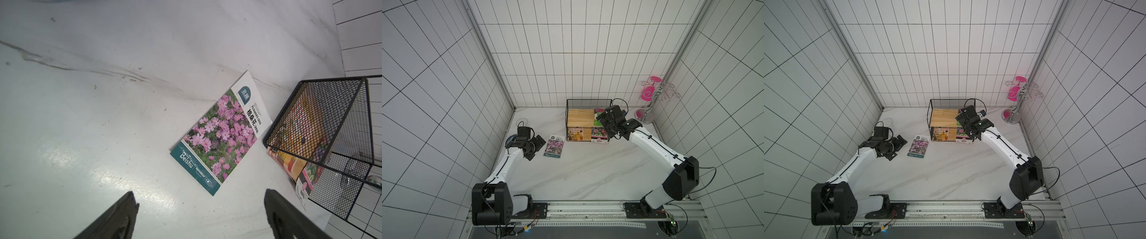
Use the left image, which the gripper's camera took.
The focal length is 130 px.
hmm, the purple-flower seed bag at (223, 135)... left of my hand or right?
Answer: right
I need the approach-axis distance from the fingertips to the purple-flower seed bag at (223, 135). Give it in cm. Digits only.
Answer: 12.8
